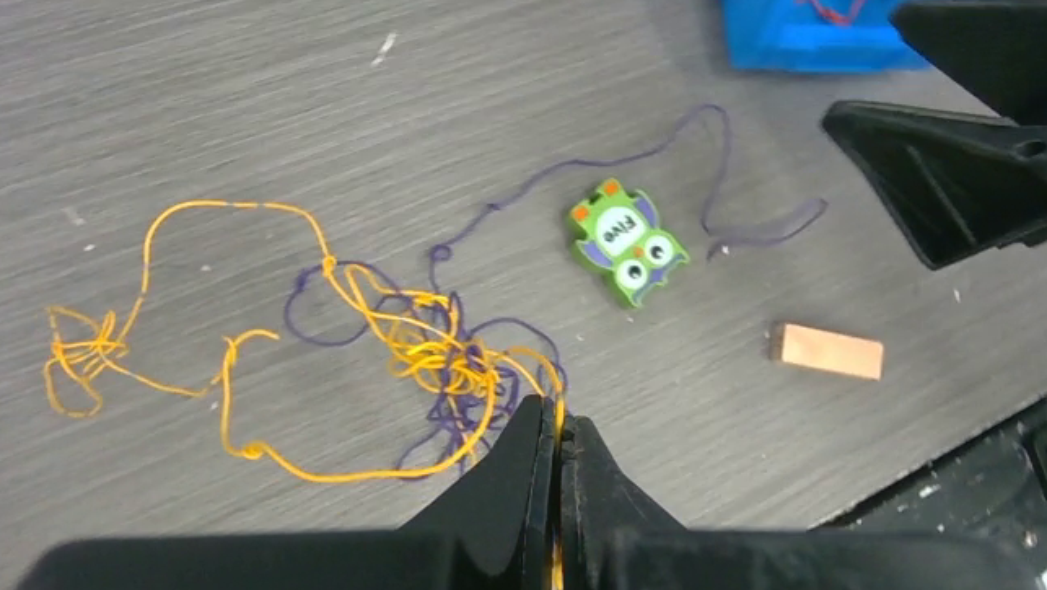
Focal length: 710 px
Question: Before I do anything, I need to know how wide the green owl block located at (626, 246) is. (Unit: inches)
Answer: About 2.7 inches.

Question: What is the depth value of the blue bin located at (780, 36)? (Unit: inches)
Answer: About 16.3 inches.

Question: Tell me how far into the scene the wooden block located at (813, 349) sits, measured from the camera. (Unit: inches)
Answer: About 17.8 inches.

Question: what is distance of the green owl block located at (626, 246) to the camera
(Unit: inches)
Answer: About 16.5 inches.

